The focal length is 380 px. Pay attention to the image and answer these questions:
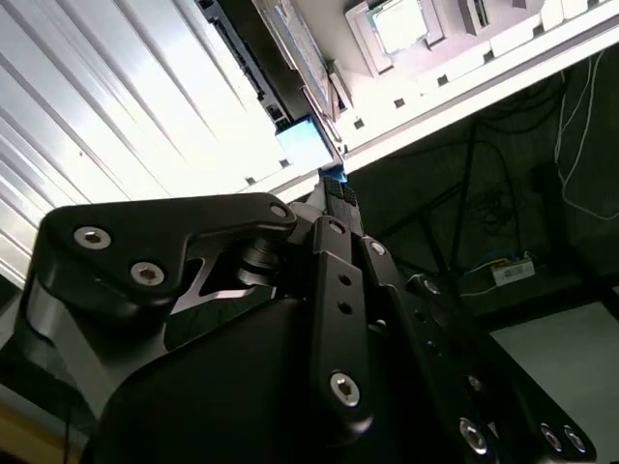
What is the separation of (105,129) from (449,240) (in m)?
1.290

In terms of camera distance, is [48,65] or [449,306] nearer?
[449,306]

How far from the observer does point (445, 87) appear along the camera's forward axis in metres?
0.330

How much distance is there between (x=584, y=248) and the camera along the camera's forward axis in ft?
4.777

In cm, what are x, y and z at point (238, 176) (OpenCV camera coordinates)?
(-7.0, -5.3, 38.1)

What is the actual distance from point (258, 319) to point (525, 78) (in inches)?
13.64

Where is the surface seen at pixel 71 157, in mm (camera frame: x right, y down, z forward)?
(-231, -71, 369)

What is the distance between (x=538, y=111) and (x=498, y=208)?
0.343 m

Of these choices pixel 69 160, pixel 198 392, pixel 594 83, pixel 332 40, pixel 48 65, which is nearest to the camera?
pixel 198 392

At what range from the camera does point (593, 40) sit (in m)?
0.306

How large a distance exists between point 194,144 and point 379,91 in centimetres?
17.6

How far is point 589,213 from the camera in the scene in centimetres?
136.8

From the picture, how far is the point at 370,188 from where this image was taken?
130.7cm

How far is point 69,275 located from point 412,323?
7.3 centimetres

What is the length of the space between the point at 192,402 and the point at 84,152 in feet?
1.243

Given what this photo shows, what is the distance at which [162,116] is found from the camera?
346 millimetres

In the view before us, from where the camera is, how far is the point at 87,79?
1.075ft

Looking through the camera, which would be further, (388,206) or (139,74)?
(388,206)

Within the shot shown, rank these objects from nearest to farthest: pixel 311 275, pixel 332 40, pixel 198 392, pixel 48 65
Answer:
pixel 198 392 < pixel 311 275 < pixel 332 40 < pixel 48 65

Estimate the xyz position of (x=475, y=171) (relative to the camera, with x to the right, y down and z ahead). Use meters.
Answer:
(0.558, -0.195, 1.274)

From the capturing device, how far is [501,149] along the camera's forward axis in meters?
1.232

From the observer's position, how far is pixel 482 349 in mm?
101
